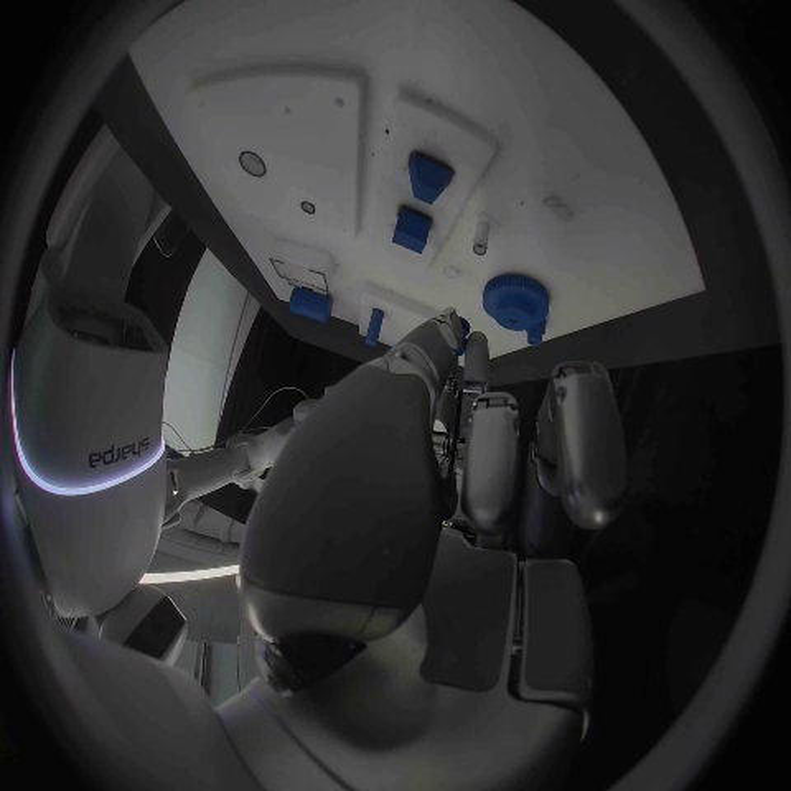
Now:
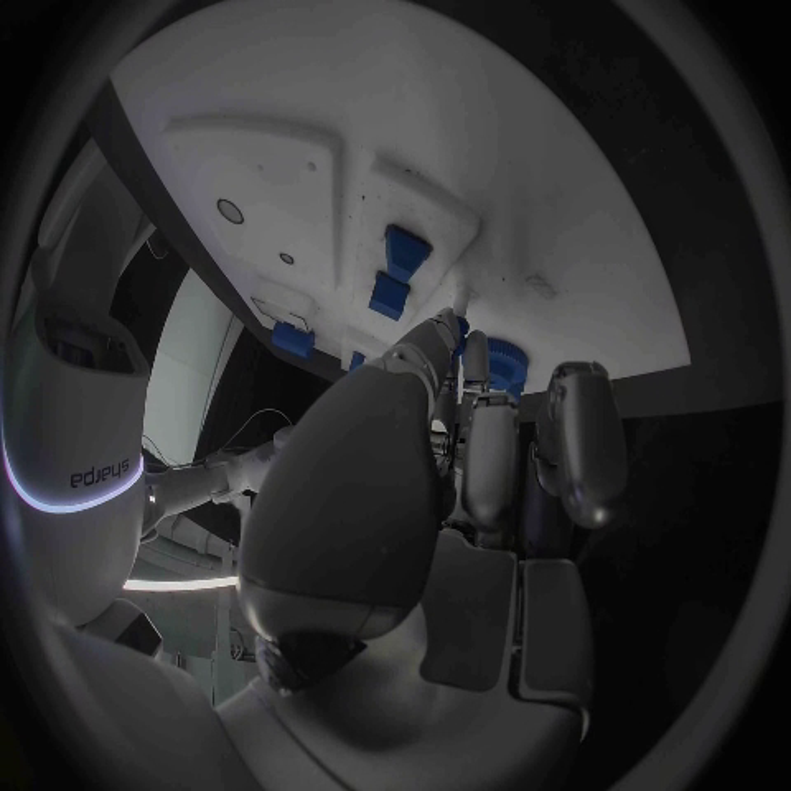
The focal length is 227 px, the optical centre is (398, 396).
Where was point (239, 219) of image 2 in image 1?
[262, 171]
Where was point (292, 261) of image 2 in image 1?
[313, 209]
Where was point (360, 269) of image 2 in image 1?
[382, 207]
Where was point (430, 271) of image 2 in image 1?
[452, 197]
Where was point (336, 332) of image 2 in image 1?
[355, 291]
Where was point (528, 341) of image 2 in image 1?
[548, 274]
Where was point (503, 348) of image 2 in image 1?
[524, 282]
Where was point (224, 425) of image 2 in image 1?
[243, 411]
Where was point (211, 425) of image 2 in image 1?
[230, 413]
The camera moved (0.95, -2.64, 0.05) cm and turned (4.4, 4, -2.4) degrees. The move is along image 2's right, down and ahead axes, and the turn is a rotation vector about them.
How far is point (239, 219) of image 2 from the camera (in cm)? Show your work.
Match in image 1: (262, 171)
Lens distortion: too large to triangulate
Depth by eye ~ 11.5 cm
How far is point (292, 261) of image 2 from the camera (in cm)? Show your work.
Match in image 1: (313, 209)
Lens distortion: too large to triangulate
Depth by eye ~ 15.1 cm
